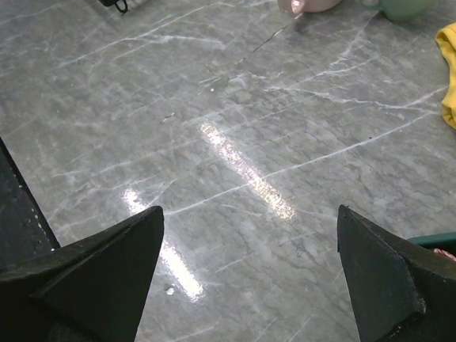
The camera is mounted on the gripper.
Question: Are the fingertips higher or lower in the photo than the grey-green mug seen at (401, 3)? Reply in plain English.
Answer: In the photo, the fingertips appear lower than the grey-green mug seen at (401, 3).

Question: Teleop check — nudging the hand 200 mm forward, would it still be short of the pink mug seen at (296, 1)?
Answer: Yes

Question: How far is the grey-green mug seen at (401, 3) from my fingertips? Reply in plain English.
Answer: Straight-line range from the fingertips to the grey-green mug seen at (401, 3): 351 mm.

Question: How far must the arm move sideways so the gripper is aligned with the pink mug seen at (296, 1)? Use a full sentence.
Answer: The left/right displacement of the pink mug seen at (296, 1) relative to the tool tip is 49 mm right.

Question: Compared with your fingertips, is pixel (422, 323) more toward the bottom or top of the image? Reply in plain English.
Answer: Pixel (422, 323) is nearer the bottom of the image than the fingertips.

